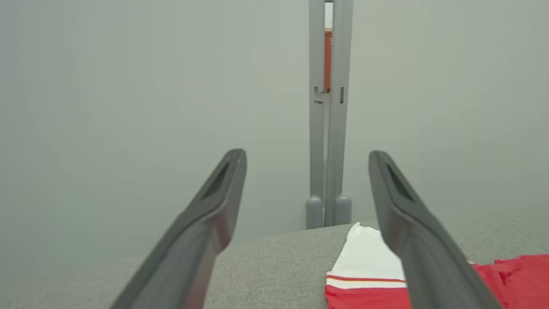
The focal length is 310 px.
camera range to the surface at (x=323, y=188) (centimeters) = 73
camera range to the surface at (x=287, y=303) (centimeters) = 31
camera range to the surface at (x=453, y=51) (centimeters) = 62
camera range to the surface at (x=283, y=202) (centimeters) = 73
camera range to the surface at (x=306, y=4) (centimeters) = 56
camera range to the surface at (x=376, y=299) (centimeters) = 30
